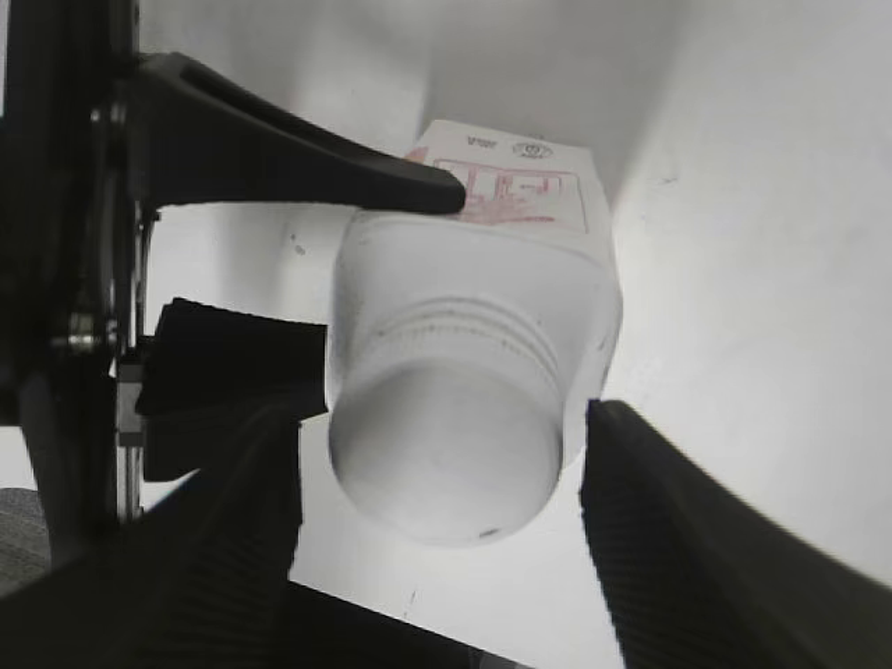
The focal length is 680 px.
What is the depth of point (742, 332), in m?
0.221
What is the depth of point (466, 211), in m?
0.147
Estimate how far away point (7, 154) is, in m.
0.120
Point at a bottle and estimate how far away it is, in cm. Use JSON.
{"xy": [475, 326], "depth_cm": 11.4}
